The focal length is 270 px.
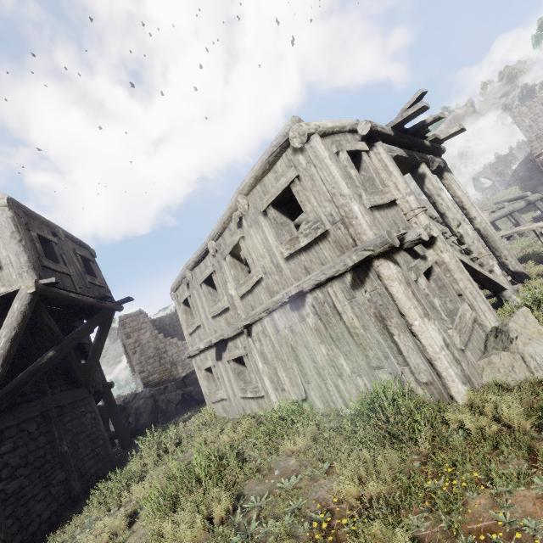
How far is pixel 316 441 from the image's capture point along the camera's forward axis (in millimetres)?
4848

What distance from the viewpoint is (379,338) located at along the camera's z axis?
4754mm

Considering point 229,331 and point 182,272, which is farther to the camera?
point 182,272

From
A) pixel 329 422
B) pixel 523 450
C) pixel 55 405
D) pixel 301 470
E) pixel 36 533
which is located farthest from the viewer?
pixel 55 405

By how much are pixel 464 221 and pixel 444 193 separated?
36.6 inches

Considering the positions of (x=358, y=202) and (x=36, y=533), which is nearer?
(x=358, y=202)

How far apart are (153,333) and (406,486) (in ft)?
74.4

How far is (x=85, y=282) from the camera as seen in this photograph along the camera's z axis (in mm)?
9805

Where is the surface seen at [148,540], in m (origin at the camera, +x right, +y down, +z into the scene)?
(-1.85, 4.07, 4.10)

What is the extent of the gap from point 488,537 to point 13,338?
9.37 metres

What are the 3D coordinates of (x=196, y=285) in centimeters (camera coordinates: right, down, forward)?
(-273, 51, 988)

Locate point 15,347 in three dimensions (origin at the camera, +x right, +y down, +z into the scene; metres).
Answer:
(-6.45, 1.92, 6.85)

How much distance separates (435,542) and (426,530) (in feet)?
0.46

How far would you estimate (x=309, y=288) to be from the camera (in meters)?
5.61

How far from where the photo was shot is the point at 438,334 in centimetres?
416

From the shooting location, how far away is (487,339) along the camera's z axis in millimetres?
5145

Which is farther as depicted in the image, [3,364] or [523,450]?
[3,364]

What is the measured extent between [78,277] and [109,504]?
694cm

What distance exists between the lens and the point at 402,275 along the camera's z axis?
4430 millimetres

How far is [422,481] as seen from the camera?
2986 millimetres

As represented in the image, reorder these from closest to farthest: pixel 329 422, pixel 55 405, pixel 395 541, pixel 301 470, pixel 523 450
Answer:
pixel 395 541
pixel 523 450
pixel 301 470
pixel 329 422
pixel 55 405

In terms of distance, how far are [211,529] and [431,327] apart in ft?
14.2

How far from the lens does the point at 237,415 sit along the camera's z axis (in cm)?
911
